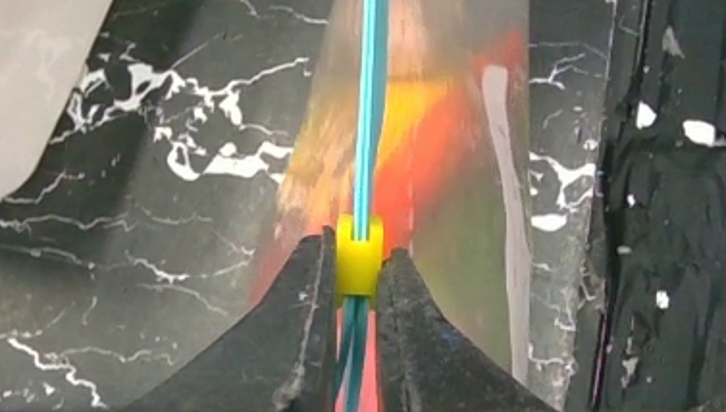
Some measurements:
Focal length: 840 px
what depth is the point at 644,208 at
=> Close to 413 mm.
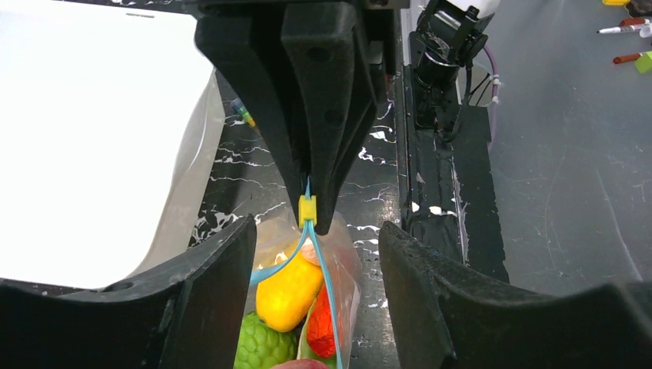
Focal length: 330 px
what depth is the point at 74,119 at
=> Close to 334 mm.
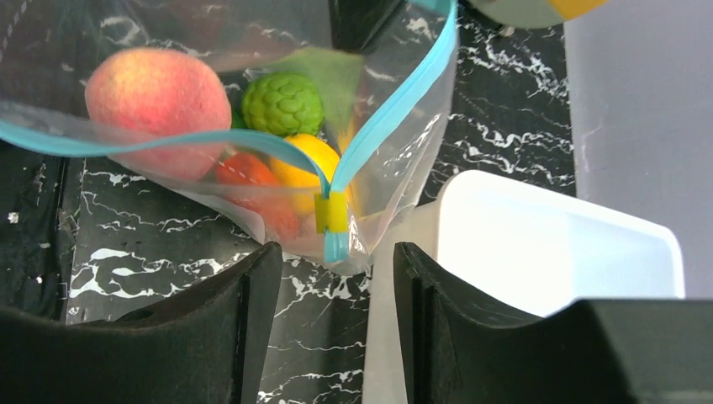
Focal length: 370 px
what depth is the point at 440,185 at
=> Close to 480 mm.
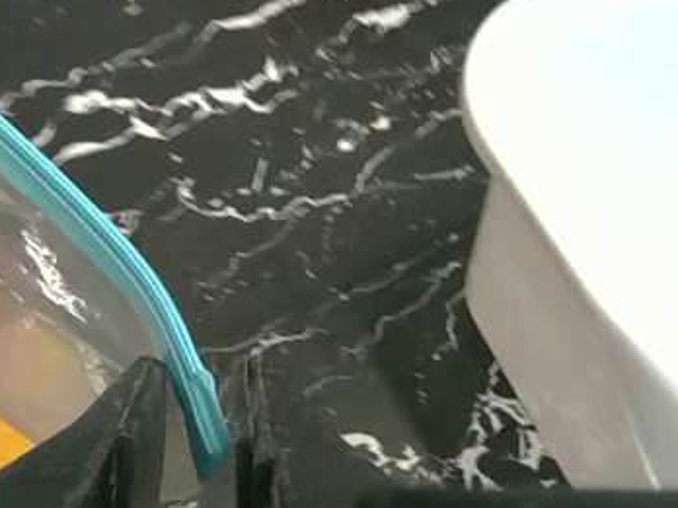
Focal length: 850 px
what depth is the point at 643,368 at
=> Close to 216 mm.
